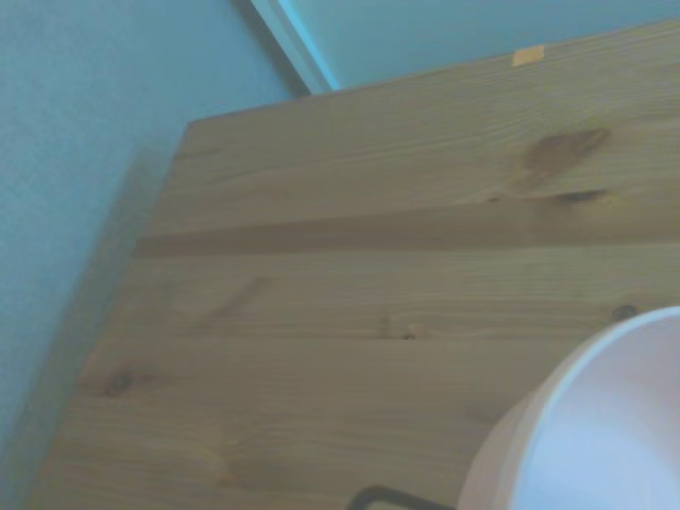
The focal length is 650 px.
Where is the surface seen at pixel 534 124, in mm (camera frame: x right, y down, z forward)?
(126, -86, 422)

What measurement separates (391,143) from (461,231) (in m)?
0.107

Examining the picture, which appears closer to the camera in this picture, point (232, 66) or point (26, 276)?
point (26, 276)

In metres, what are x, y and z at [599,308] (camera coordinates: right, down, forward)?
(0.132, 0.026, 0.333)

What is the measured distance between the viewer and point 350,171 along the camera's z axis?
483 mm

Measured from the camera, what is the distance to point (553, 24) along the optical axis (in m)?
0.774

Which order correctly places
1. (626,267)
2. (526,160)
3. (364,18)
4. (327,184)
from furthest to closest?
(364,18)
(327,184)
(526,160)
(626,267)

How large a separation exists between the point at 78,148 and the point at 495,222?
43.7 cm

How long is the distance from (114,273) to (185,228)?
0.541ft

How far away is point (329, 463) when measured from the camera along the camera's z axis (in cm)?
35.7

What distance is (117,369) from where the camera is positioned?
0.484 meters

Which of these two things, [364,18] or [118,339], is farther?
[364,18]

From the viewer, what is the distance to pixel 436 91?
1.592ft

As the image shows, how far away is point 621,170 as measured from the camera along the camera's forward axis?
372 mm

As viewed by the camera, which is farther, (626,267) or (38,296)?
(38,296)

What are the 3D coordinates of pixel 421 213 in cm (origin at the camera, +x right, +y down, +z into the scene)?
(5.4, -3.0, 42.7)

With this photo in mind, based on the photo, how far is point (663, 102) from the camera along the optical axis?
38.4 centimetres

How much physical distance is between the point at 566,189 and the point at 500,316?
0.088 metres

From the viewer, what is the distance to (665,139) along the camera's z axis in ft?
1.212

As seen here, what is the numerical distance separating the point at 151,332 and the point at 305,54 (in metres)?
0.561

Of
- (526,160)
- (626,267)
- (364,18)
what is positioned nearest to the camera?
(626,267)

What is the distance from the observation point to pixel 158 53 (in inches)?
29.79

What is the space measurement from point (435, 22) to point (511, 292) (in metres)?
0.562
